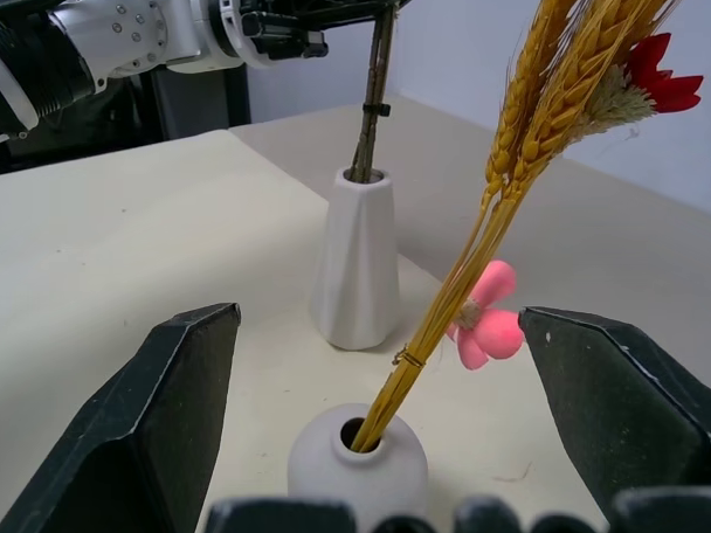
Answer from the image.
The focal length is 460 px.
closer one? pixel (198,475) / pixel (135,47) pixel (198,475)
What's the camera's distance to pixel (573,409)? Use centimetres. 8.3
closest to cam between pixel (643,472) and pixel (476,270)? pixel (643,472)
